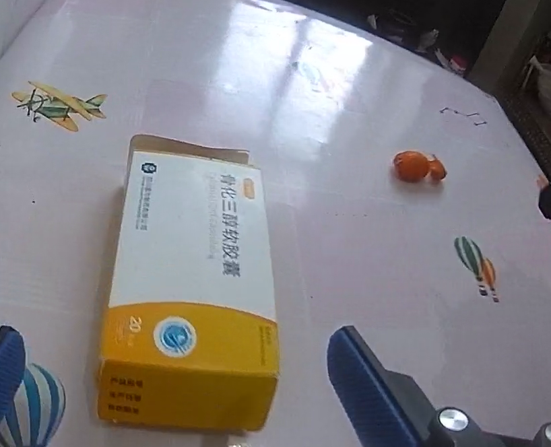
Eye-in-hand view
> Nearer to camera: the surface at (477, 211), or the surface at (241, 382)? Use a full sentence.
Between the surface at (477, 211) and the surface at (241, 382), the one that comes first in depth is the surface at (241, 382).
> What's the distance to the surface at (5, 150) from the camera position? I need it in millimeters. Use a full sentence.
The distance from the camera to the surface at (5, 150) is 210 millimeters.
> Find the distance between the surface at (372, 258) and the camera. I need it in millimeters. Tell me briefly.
The scene depth at the surface at (372, 258) is 252 millimeters.
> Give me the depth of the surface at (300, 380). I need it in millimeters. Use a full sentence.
From the viewpoint of this photo, the surface at (300, 380) is 189 millimeters away.
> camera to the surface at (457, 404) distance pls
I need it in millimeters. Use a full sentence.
In camera coordinates, the surface at (457, 404) has a depth of 208 millimeters.
